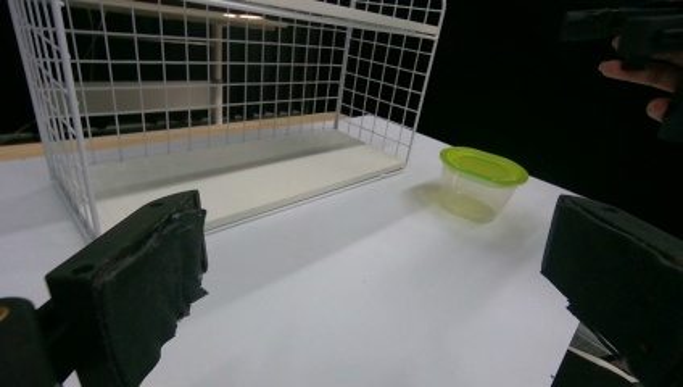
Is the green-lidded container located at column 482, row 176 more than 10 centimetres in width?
No
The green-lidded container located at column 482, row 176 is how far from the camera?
38.0 centimetres
